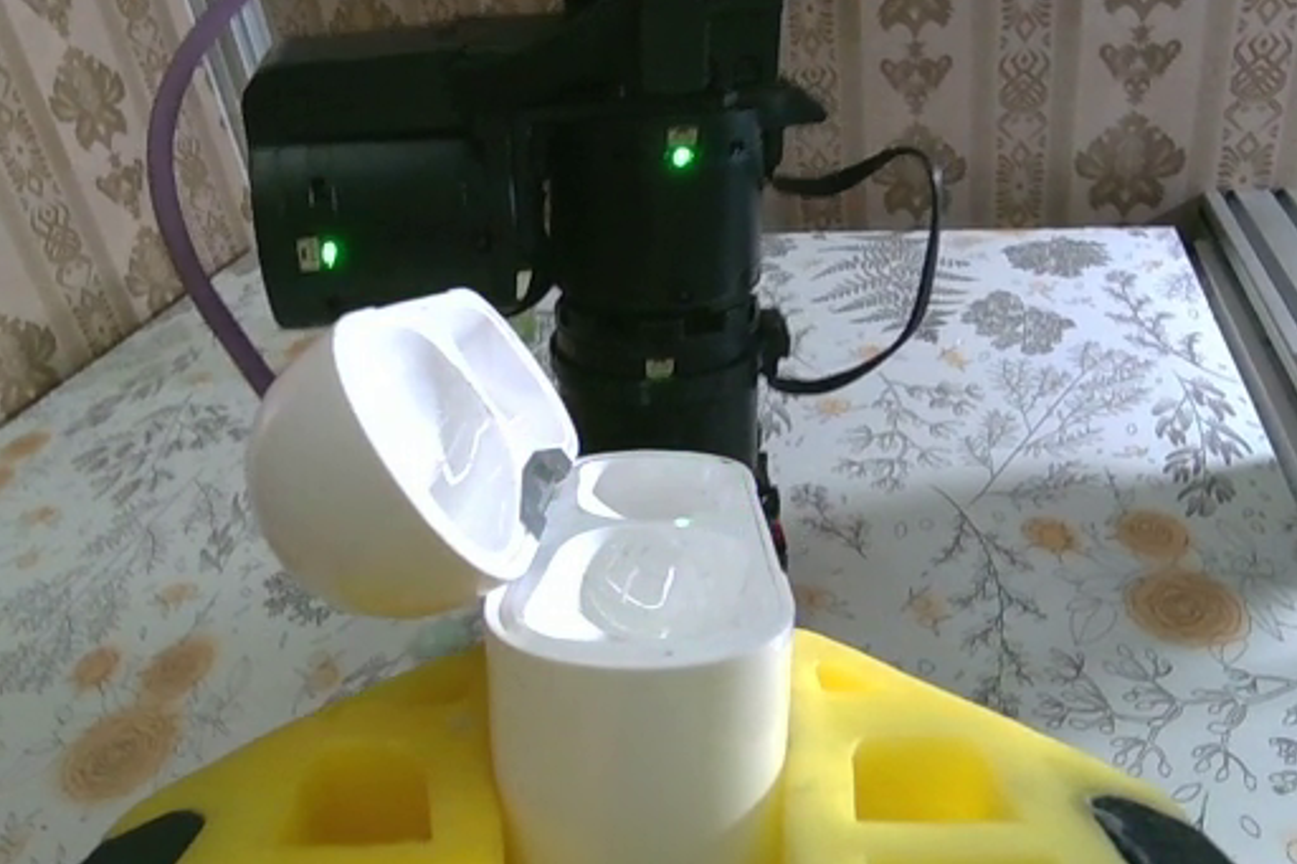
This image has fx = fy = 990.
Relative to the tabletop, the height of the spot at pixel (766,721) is 23.3 centimeters.
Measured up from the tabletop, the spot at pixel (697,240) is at 18.9 centimeters.
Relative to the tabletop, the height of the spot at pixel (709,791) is 23.1 centimeters.
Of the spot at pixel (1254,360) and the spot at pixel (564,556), the spot at pixel (564,556) is higher.
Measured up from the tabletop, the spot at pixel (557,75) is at 23.3 centimeters.
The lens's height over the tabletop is 28.4 centimeters.
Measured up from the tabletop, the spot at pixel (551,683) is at 23.9 centimeters.
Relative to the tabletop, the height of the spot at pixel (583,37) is 24.1 centimeters.
